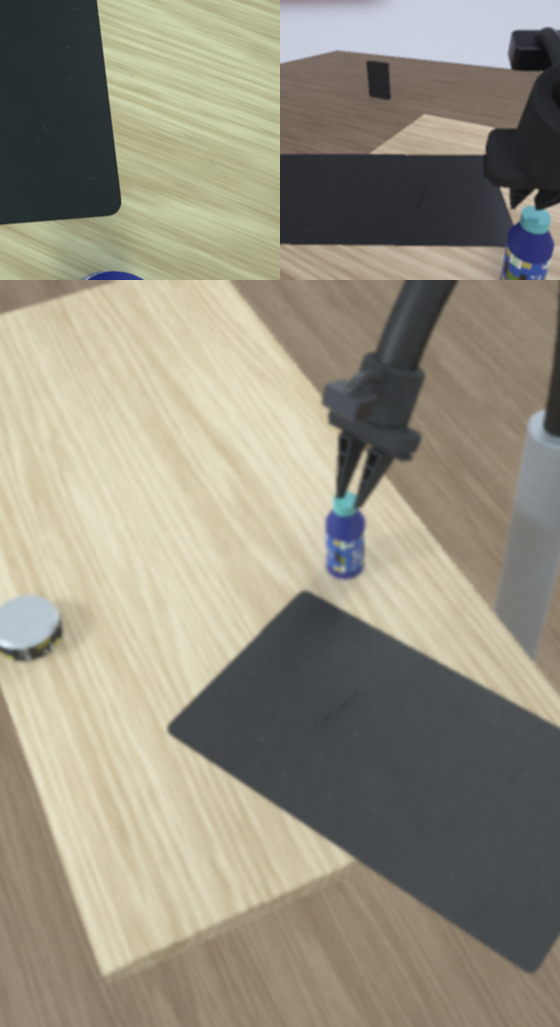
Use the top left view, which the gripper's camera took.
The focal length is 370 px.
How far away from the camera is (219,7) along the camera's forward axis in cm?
34.6

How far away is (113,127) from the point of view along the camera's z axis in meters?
0.290

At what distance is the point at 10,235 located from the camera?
0.819 ft

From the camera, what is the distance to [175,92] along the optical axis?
31.0cm

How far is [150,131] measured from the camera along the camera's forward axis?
29.5cm

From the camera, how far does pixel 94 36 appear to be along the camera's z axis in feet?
1.035

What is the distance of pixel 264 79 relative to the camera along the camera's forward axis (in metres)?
0.328
